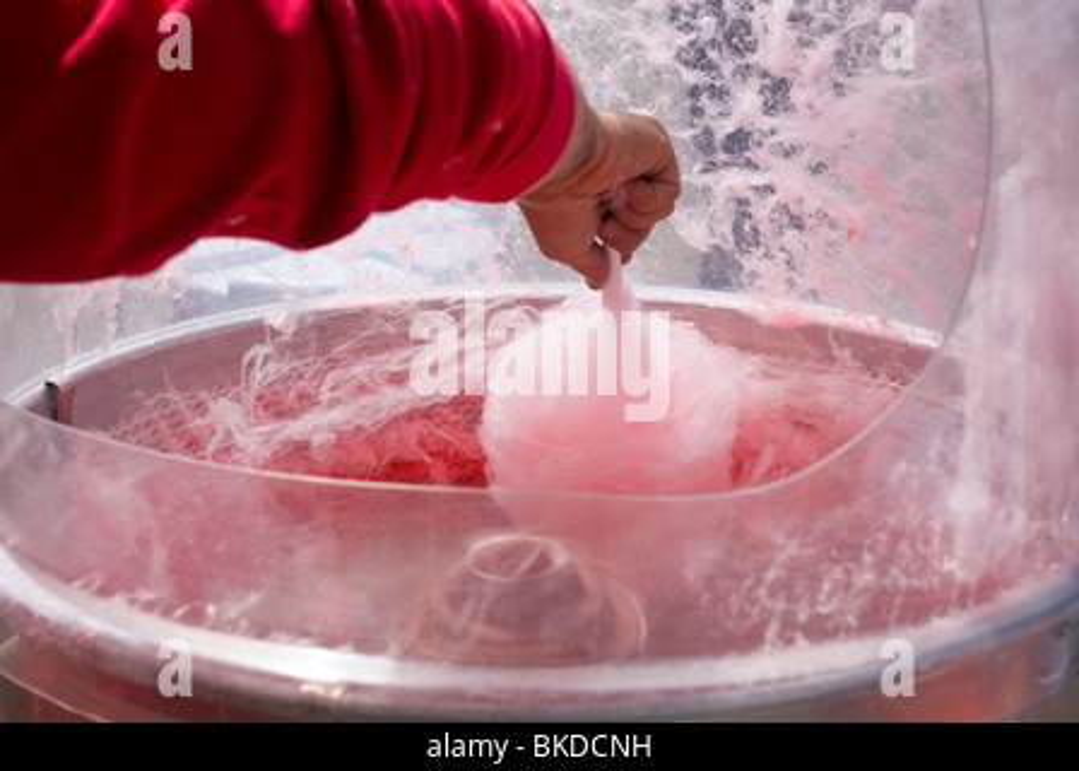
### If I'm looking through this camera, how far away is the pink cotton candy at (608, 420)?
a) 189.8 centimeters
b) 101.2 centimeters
b

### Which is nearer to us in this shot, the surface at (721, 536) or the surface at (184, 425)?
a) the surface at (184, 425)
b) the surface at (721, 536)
b

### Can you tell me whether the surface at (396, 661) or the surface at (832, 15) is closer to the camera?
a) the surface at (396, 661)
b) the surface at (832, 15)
a

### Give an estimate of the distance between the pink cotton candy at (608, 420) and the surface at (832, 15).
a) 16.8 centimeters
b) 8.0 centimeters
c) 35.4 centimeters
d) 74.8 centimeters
c

